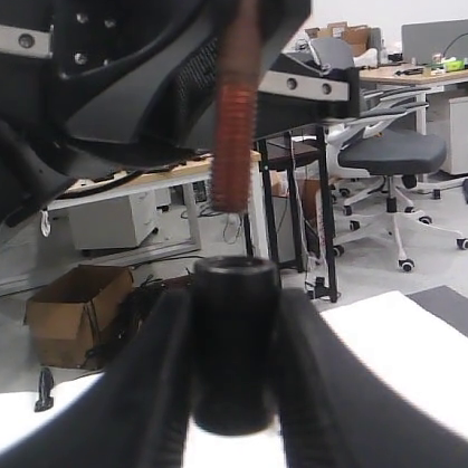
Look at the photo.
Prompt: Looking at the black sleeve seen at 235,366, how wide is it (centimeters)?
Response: My estimate is 1.5 centimeters.

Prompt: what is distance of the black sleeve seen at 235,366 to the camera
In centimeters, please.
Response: The camera is 10.6 centimeters from the black sleeve seen at 235,366.

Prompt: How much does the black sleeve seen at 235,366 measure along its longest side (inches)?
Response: close to 1.3 inches

